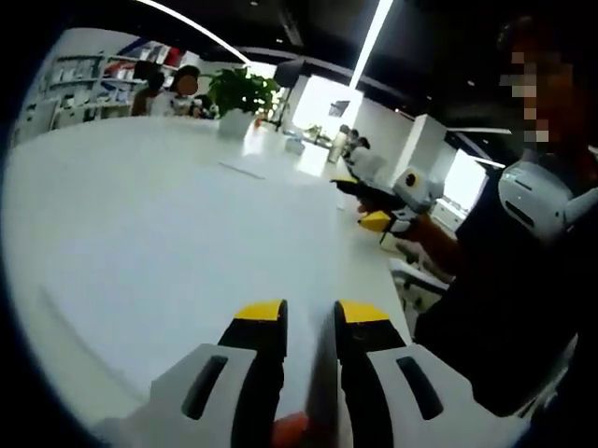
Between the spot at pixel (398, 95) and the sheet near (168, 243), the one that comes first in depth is the sheet near (168, 243).
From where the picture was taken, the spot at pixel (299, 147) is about 89.0 centimetres away.
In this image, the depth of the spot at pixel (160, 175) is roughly 23.8 centimetres.
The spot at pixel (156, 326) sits 7.3 centimetres from the camera.
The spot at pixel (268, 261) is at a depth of 17.4 centimetres.
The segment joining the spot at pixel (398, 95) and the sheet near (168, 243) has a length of 552.5 centimetres.
